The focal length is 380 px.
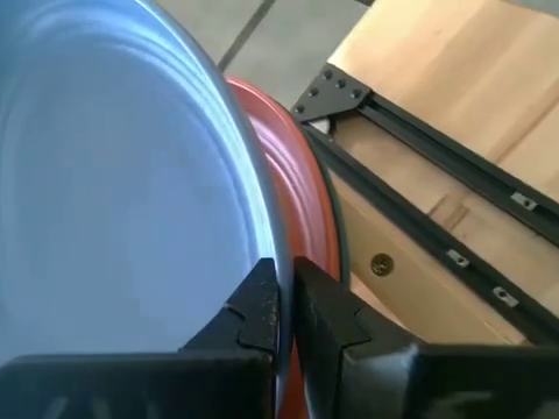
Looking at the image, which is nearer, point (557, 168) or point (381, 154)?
point (557, 168)

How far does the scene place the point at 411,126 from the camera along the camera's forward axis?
0.324m

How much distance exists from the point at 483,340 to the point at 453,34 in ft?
0.976

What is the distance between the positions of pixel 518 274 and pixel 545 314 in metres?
0.033

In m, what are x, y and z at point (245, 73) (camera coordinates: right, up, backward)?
(-0.165, 0.635, -1.760)

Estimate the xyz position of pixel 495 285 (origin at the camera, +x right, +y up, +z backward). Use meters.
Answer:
(0.142, -0.051, -0.261)

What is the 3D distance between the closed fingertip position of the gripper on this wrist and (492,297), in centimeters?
20.7

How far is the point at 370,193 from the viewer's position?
32.7 centimetres

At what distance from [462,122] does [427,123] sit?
26mm

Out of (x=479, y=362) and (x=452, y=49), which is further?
(x=452, y=49)

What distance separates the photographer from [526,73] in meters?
0.298

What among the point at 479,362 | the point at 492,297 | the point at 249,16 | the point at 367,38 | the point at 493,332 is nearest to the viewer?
the point at 479,362

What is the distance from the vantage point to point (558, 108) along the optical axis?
282 mm

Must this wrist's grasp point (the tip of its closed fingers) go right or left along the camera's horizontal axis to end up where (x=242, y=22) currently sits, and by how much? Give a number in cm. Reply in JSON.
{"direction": "left", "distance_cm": 18.8}

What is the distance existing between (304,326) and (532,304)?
0.224 metres

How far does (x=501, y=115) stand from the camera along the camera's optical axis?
0.984ft

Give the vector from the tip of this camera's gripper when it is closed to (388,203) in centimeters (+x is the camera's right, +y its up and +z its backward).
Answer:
(8.6, 2.4, -20.7)

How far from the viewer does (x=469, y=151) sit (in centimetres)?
28.8

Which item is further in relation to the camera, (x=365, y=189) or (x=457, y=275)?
(x=365, y=189)

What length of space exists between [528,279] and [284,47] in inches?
63.27

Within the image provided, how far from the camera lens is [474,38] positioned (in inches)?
12.82

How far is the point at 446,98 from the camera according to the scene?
32.4 centimetres

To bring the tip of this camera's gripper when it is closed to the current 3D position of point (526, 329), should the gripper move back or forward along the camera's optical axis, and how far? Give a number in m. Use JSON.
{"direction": "forward", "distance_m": 0.136}

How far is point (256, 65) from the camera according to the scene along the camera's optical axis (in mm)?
1731

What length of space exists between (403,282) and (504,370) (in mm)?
109

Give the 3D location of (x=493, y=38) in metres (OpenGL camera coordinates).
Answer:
(0.172, 0.138, -0.318)

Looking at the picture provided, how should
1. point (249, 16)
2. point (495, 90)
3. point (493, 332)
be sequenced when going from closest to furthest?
point (493, 332), point (495, 90), point (249, 16)
